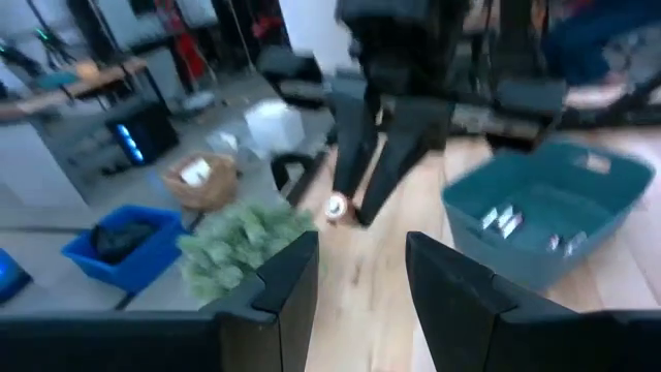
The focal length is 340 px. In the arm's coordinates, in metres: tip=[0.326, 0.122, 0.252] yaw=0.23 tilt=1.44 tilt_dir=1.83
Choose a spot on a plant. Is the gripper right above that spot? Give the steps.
Plant: pixel (243, 240)
Spot straight below the gripper: below the picture
Error right in the picture ≈ -0.129 m
Error up in the picture ≈ 0.179 m
Picture right, in the arm's axes = (cos(yaw), sin(yaw)) = (cos(0.23), sin(0.23)) = (0.974, 0.228)
Picture up, in the arm's axes = (-sin(yaw), cos(yaw)) = (-0.228, 0.974)
Move = error right * picture right + error up * picture up = -0.129 * (0.974, 0.228) + 0.179 * (-0.228, 0.974) = (-0.166, 0.145) m
New position = tip + move = (0.326, 0.122) + (-0.166, 0.145) = (0.160, 0.267) m
Length of the move = sqrt((-0.166)^2 + 0.145^2) = 0.220 m
Lined up (within 0.02 m)? 0.220 >= 0.02, so no
